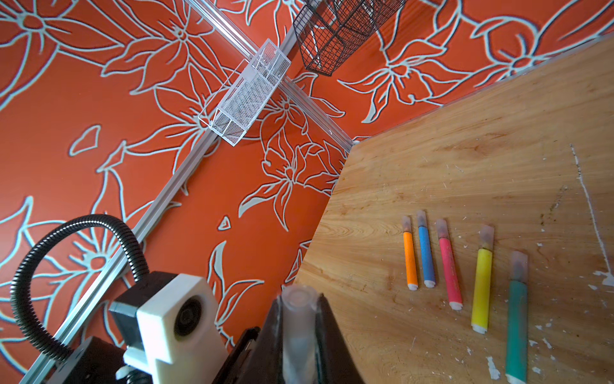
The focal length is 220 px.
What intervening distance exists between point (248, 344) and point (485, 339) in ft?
0.932

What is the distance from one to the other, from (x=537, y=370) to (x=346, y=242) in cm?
35.9

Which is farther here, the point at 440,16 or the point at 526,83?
the point at 440,16

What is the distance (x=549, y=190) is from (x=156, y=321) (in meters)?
0.444

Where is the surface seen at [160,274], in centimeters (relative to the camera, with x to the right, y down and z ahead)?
(-8.9, 5.2, 13.7)

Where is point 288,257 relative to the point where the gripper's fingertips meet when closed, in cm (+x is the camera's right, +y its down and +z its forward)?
(-3.7, 16.8, 61.0)

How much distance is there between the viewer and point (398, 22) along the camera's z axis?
1.557 ft

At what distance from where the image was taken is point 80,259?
47.3 cm

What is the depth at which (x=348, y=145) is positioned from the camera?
0.855 metres

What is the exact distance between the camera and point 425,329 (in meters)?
0.312

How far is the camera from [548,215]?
27.3cm

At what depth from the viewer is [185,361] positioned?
12.6 cm

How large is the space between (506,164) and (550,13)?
0.255m

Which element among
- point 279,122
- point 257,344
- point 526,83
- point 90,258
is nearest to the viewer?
point 257,344

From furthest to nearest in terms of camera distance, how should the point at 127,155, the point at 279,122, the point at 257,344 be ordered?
the point at 279,122
the point at 127,155
the point at 257,344

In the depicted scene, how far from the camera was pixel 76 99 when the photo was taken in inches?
19.70

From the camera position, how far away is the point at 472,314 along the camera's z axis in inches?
10.71

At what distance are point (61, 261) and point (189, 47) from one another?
59.4 centimetres

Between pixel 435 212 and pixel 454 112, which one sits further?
pixel 454 112

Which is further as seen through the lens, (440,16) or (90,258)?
(90,258)

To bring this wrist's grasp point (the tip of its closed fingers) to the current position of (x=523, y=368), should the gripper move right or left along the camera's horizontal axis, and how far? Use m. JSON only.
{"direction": "right", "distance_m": 0.228}

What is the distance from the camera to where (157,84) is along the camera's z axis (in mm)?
584

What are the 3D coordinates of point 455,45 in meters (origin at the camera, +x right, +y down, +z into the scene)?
(0.333, -0.280, 0.459)

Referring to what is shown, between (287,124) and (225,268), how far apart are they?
18.87 inches

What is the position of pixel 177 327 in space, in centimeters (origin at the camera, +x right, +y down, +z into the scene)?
(-6.5, 7.0, 11.4)

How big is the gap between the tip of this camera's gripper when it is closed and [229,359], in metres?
0.108

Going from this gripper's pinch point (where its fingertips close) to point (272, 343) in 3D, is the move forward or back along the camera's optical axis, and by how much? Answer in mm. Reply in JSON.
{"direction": "back", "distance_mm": 27}
